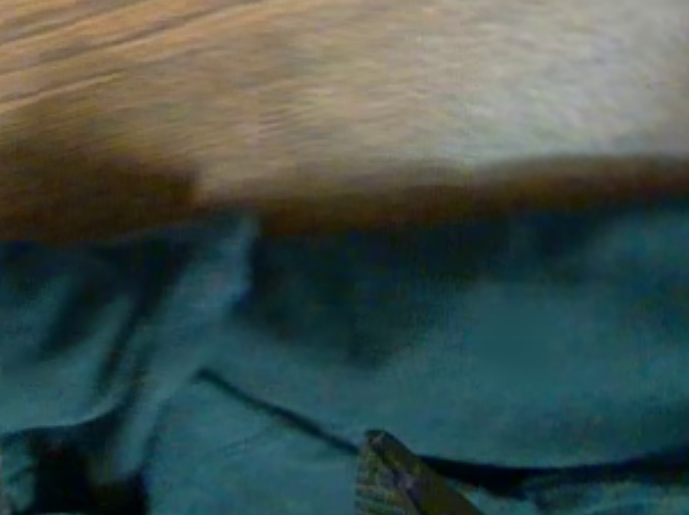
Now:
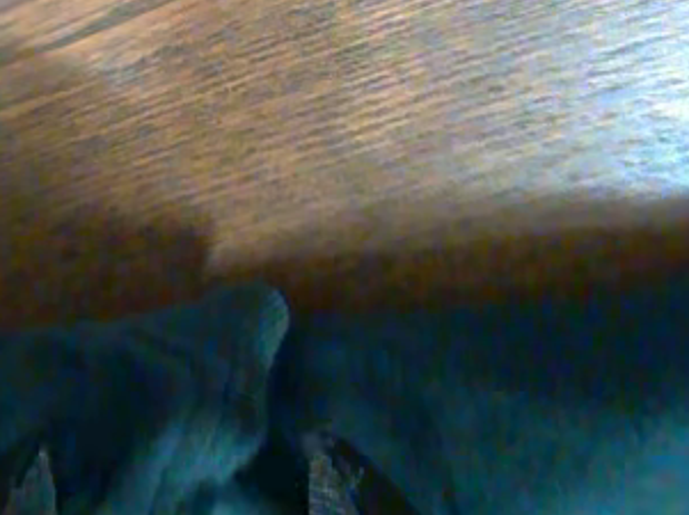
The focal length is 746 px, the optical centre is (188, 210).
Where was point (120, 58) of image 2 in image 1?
[154, 55]
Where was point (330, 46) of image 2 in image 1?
[286, 57]
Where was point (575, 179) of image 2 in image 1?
[425, 152]
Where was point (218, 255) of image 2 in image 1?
[203, 194]
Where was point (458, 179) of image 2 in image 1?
[357, 149]
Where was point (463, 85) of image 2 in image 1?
[363, 88]
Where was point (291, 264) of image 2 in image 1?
[251, 203]
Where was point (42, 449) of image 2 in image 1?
on the gripper
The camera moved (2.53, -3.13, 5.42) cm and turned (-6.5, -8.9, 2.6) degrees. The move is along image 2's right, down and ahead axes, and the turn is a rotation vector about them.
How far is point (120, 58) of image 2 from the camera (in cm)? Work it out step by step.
Same point in image 1: (154, 55)
Lens distortion: small
With the camera's turn undone = (154, 55) rotated by (6.5, 8.9, -2.6) degrees = (262, -38)
Shift in x = 262 - 120 = 142 px
Pixels from centre = 262 - 188 = 74 px
Depth = (focal length * move right - pixels from centre * move ahead) / shift = (746 * 2.53 - 74 * 5.42) / 142 = (1887.38 - 401.08) / 142 = 1486.3 / 142 = 10.5 cm
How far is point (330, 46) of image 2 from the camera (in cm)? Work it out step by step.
Same point in image 1: (286, 57)
Lens distortion: small
With the camera's turn undone = (286, 57) rotated by (6.5, 8.9, -2.6) degrees = (403, -48)
Shift in y = -48 - 46 = -94 px
Pixels from centre = -48 - 210 = -258 px
Depth = (focal length * move down - pixels from centre * move ahead) / shift = (746 * (-3.13) - (-258) * 5.42) / (-94) = (-2334.98 - (-1398.36)) / (-94) = -936.62 / (-94) = 10.0 cm
